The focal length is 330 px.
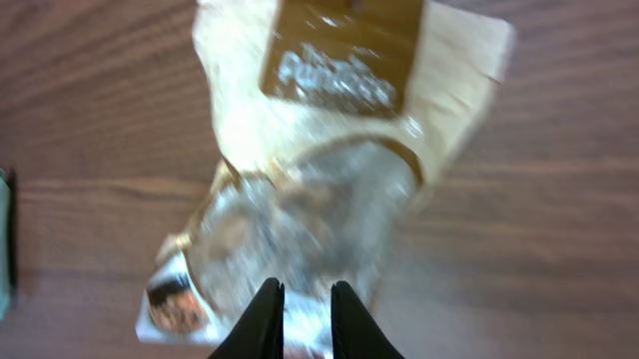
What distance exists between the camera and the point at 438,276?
0.630ft

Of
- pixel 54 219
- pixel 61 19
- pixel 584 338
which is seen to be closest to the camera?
pixel 584 338

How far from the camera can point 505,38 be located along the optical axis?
6.19 inches

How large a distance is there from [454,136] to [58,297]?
32.7 cm

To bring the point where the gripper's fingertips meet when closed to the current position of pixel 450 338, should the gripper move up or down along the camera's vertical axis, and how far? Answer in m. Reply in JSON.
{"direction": "down", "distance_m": 0.065}

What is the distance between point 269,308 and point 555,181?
0.546ft

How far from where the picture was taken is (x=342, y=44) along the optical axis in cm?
16.9

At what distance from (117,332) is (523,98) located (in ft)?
1.08

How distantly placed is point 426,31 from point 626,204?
13.4 centimetres

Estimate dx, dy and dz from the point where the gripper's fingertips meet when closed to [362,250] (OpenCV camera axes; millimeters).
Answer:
(28, 8, 97)

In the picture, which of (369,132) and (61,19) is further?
(61,19)

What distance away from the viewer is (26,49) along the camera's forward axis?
8.59 inches

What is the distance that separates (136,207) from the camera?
0.23 metres

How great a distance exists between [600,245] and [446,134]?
0.327 feet

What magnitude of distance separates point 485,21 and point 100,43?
0.23 metres

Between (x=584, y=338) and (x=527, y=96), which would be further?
(x=584, y=338)

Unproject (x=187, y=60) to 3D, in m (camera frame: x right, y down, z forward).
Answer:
(-0.078, -0.071, 0.195)

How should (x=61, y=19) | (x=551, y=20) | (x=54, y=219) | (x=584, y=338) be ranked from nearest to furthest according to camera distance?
(x=551, y=20), (x=584, y=338), (x=61, y=19), (x=54, y=219)

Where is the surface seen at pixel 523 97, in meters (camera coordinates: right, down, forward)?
(0.104, -0.041, 0.161)

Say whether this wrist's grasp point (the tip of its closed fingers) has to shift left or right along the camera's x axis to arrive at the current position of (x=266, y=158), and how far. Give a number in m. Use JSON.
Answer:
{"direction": "left", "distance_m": 0.029}

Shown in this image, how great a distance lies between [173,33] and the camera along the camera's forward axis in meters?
0.19

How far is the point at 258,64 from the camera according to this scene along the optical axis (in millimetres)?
183

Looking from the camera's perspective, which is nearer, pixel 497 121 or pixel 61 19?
pixel 497 121

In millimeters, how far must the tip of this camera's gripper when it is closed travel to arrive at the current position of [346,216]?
94

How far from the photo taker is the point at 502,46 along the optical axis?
0.16 meters

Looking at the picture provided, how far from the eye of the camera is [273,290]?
83 millimetres

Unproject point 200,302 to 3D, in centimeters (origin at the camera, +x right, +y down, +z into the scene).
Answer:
(-7.4, 7.9, 20.4)
